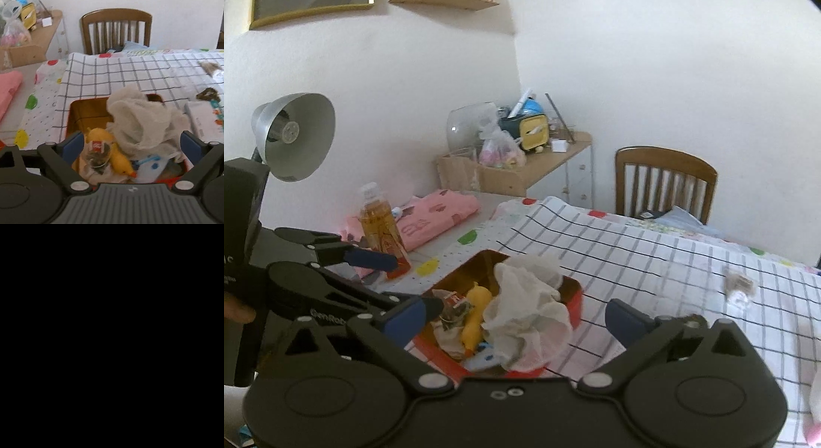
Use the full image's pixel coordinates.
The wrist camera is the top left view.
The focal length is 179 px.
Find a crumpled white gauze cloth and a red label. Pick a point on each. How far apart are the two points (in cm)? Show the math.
Crumpled white gauze cloth: at (143, 120), depth ~ 28.1 cm
Red label: at (97, 145), depth ~ 24.9 cm
Difference across the image ~ 7.7 cm
Depth difference = 28.1 - 24.9 = 3.2 cm
Distance = sqrt(difference across the image**2 + depth difference**2) = sqrt(7.7**2 + 3.2**2) = 8.3 cm
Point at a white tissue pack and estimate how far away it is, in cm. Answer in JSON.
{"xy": [208, 120], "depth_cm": 34.6}
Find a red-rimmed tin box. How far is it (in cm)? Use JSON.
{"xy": [77, 109], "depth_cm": 34.2}
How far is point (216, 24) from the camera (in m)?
1.34
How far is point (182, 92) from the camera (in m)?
0.45
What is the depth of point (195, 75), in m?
0.52
